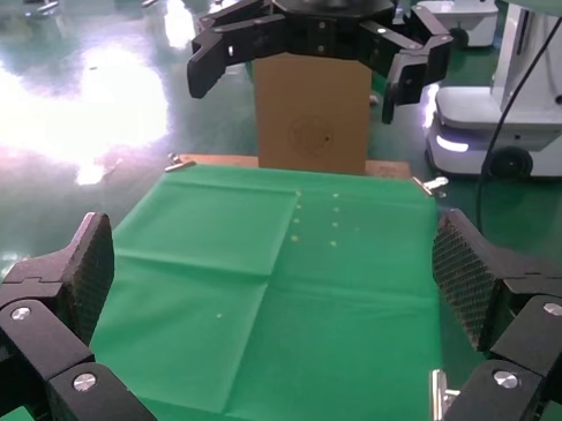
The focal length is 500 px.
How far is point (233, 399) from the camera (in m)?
0.64
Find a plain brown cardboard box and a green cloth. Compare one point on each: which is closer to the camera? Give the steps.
Plain brown cardboard box: pixel (312, 88), depth ≈ 164.6 cm
Green cloth: pixel (270, 316), depth ≈ 76.1 cm
Compare the depths: 76.1 < 164.6
Closer: green cloth
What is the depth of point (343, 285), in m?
0.82
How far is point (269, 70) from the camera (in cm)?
163.5
